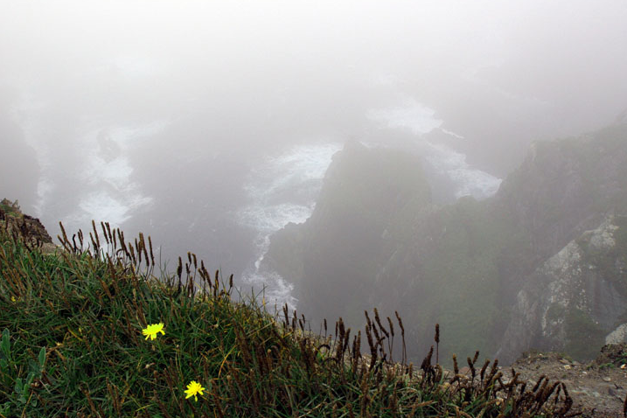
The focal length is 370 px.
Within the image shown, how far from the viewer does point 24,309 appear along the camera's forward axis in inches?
134

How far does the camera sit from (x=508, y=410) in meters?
2.92

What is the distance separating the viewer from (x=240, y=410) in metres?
2.84

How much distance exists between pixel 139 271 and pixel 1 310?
3.90 feet

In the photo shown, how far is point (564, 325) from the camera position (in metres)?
41.8

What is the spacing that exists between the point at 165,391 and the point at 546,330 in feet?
167

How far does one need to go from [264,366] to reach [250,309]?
1.17 metres

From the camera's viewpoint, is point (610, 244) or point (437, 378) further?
point (610, 244)

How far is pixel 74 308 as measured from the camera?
3.63 m

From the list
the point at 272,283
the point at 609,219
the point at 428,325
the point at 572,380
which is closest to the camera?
the point at 572,380

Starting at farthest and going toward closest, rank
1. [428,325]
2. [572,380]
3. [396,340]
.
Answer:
[428,325], [396,340], [572,380]

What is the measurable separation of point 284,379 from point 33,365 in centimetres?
206

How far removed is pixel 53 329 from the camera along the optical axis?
335 centimetres

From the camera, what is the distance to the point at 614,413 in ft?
16.7

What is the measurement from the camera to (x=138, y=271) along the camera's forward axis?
4013mm

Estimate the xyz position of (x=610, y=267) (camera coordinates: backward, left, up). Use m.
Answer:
(-43.43, -34.89, -6.83)

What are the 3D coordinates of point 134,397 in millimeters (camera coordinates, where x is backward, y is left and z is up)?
(-2880, 1394, -1466)

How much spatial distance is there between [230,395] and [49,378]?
57.6 inches

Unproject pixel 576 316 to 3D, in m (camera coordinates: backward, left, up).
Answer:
(-41.51, -29.51, -12.12)

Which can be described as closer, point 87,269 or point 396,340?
point 87,269

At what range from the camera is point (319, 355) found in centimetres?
343

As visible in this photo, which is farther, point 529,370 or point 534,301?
point 534,301

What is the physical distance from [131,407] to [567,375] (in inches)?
350
